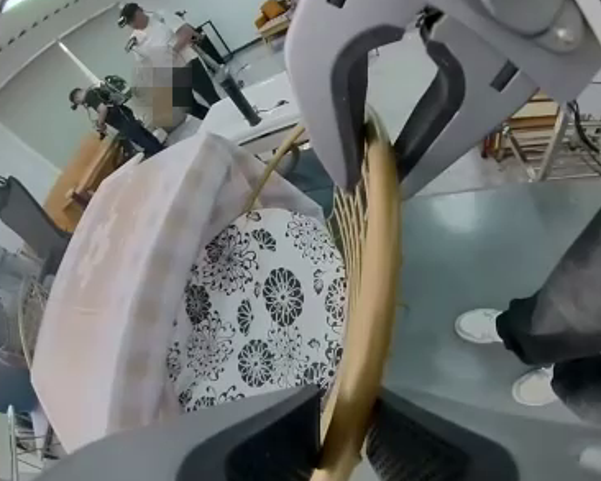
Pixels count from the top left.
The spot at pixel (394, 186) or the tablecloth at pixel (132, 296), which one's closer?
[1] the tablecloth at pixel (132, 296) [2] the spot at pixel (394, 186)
[2] the spot at pixel (394, 186)
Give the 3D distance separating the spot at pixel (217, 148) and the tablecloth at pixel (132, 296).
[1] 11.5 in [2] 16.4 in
[1] 11.5 in
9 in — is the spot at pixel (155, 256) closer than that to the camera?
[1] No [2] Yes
[1] No
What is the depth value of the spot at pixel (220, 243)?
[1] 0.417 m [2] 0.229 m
[1] 0.417 m
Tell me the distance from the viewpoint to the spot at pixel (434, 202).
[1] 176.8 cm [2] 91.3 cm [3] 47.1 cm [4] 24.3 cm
[2] 91.3 cm
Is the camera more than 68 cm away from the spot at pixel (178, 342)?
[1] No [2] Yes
[1] No
